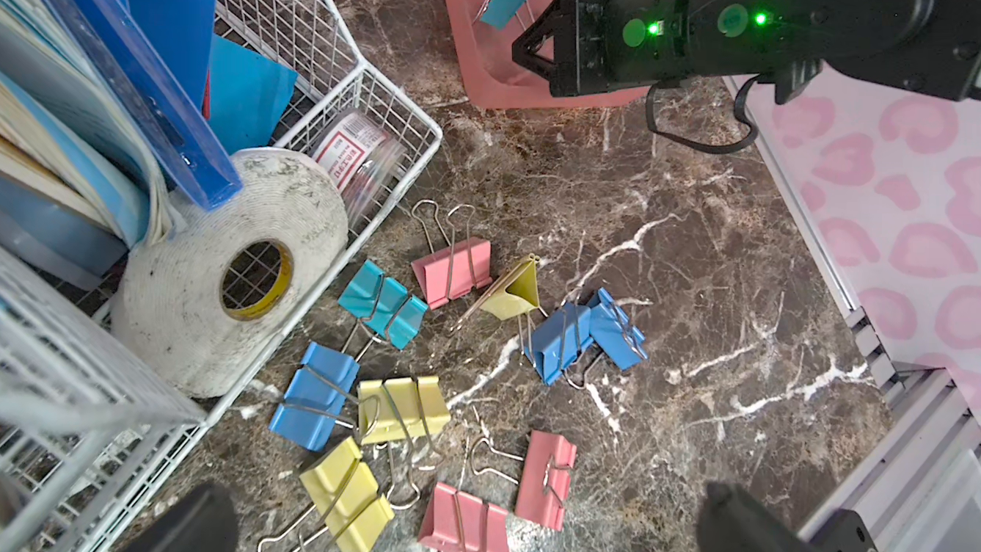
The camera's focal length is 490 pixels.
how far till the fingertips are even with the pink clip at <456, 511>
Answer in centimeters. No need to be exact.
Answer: 13
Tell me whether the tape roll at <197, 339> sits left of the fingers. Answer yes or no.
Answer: Yes.
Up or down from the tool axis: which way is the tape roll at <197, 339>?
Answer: down
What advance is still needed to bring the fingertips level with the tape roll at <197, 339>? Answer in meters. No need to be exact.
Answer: 0.12
